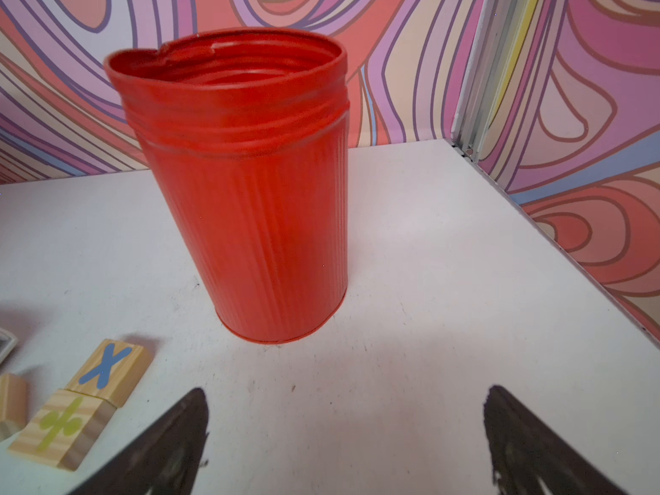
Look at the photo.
A shout from the camera bounces off each object. Which of the block seen at (55, 440) or the red cup sends its echo back quicker? the red cup
Measured horizontally, which is nearer the right border of the photo: the block seen at (55, 440) or the red cup? the red cup
An arrow in the image starts at the block seen at (55, 440) and ends at the red cup. Ignoring vertical movement, which way does it point, right or left? right
